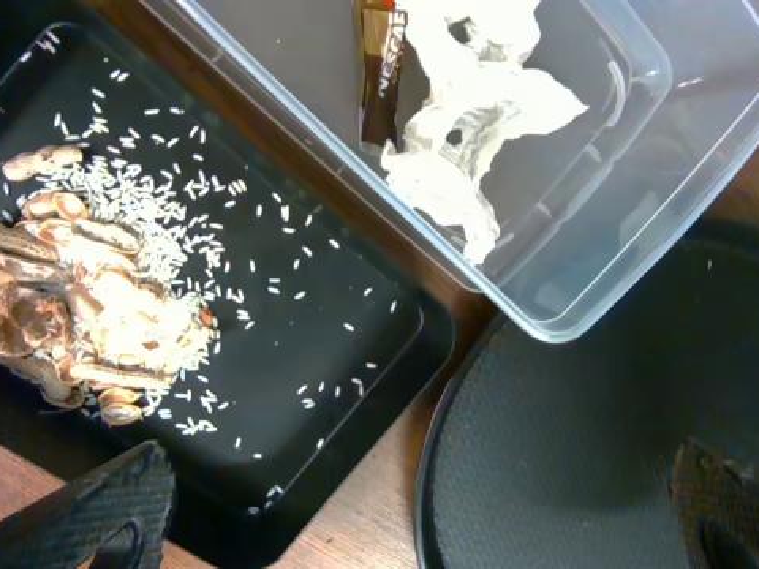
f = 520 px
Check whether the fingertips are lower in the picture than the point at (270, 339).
yes

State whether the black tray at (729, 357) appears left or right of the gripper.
right

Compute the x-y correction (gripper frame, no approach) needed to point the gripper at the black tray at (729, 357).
right: 218 mm; down: 136 mm

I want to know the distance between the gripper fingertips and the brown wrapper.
222 mm

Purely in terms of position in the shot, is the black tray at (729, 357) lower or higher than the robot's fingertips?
higher

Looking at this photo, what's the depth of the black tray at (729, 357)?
368 mm

